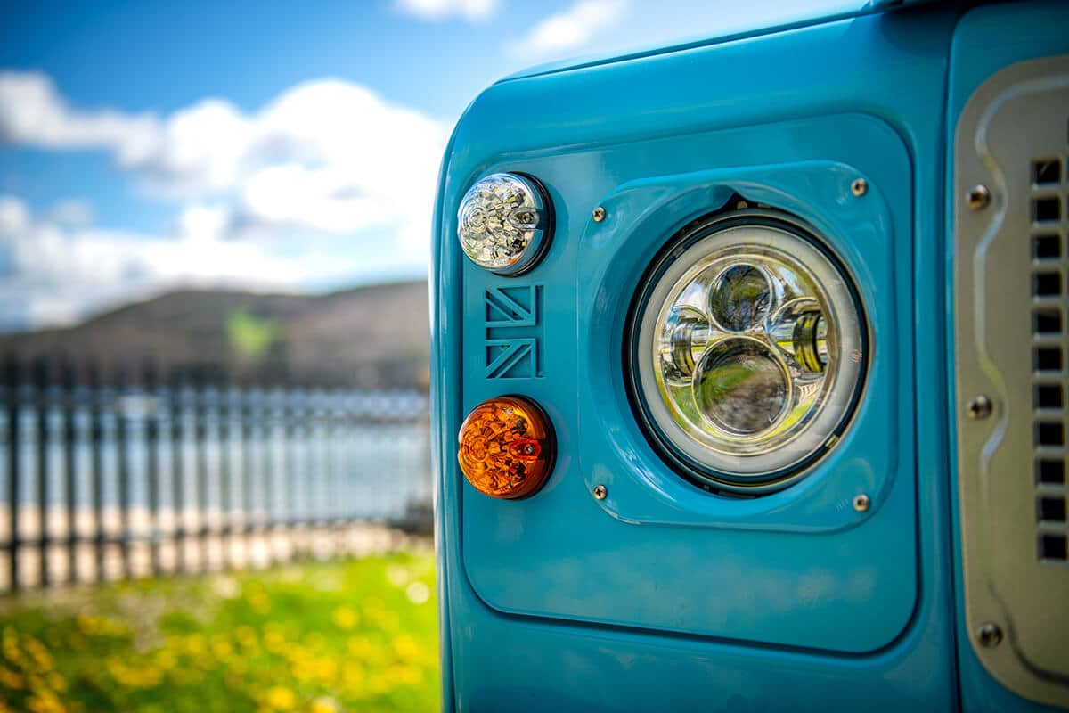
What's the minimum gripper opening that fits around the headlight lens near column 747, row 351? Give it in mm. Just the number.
189
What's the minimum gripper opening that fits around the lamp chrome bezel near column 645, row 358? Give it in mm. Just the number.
193
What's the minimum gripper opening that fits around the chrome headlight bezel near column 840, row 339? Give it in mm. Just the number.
193
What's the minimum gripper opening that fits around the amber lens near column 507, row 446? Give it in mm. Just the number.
72
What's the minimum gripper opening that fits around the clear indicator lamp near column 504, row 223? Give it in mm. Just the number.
73
